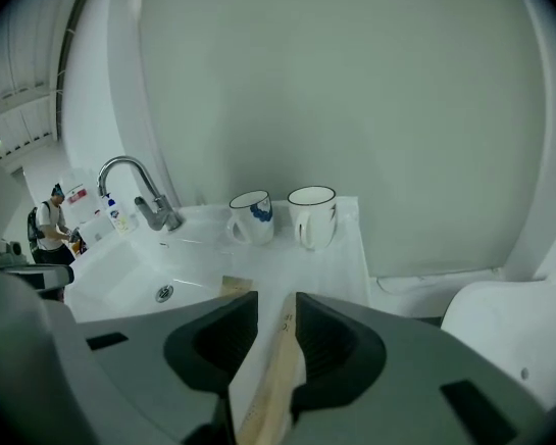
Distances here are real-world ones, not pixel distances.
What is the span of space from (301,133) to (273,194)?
204 millimetres

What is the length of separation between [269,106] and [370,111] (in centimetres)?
25.6

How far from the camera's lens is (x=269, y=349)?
138 millimetres

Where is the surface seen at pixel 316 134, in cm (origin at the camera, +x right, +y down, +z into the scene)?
(9.9, -22.6, 35.3)

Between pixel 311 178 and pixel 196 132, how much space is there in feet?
1.40

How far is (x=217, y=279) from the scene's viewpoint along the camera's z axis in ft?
1.16

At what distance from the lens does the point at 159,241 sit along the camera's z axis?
0.41 meters

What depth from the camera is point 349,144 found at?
1.116ft

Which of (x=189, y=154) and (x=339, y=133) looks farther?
(x=189, y=154)

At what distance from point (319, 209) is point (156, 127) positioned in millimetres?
751

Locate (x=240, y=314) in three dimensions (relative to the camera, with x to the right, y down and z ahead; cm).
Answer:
(-2.3, 5.6, 8.5)

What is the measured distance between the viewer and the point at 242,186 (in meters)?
0.51

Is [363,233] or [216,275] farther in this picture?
[363,233]

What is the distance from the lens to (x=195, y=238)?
37.2 centimetres

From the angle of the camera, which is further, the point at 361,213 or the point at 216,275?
the point at 361,213

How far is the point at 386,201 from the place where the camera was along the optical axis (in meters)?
0.38

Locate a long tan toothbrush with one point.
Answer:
(271, 388)

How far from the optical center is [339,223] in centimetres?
27.9
